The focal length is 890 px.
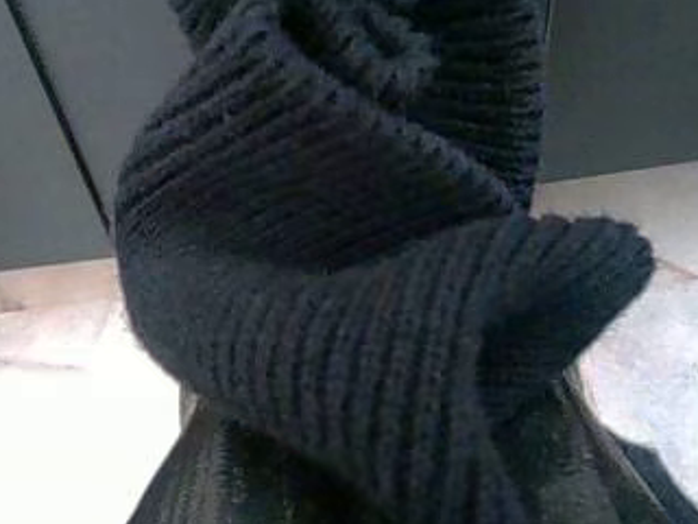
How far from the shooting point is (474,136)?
3.22 inches

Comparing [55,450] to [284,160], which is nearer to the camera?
[284,160]

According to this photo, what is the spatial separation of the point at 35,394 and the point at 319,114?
3.079 ft

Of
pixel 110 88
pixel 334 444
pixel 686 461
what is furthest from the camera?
pixel 686 461

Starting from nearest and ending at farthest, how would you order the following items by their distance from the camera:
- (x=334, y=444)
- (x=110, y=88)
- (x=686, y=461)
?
(x=334, y=444)
(x=110, y=88)
(x=686, y=461)

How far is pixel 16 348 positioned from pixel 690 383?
71.9 cm

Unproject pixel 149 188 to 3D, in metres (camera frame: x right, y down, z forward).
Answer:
(-0.017, -0.006, 0.074)

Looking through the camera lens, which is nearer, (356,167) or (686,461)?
(356,167)

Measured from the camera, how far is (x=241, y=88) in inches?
2.59

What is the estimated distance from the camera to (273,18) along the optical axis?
0.07 meters

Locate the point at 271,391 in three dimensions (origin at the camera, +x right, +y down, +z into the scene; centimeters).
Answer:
(-0.5, 0.9, 6.1)

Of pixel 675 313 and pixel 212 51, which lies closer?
pixel 212 51

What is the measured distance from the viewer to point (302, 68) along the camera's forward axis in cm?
6.5

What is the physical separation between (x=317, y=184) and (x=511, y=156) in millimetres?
23

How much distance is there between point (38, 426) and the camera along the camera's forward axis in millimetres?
903

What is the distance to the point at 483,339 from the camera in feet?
0.21

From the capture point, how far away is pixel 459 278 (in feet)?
0.20

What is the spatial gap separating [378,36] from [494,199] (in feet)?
0.05

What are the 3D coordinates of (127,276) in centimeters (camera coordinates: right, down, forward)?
(-2.0, 0.1, 7.9)

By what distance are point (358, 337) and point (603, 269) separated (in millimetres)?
20

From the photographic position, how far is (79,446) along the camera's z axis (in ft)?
2.91

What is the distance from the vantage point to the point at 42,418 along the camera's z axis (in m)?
0.91
